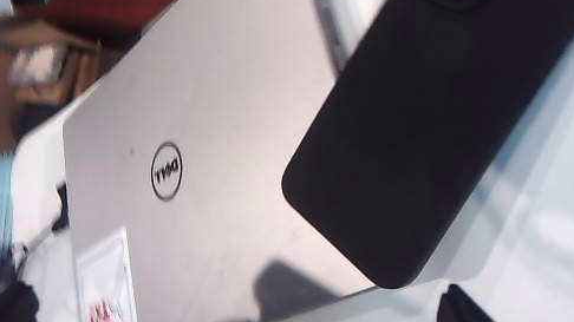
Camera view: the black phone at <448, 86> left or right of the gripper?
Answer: Right, judging by the image.
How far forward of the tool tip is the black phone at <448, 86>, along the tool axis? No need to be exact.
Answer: 14 centimetres.
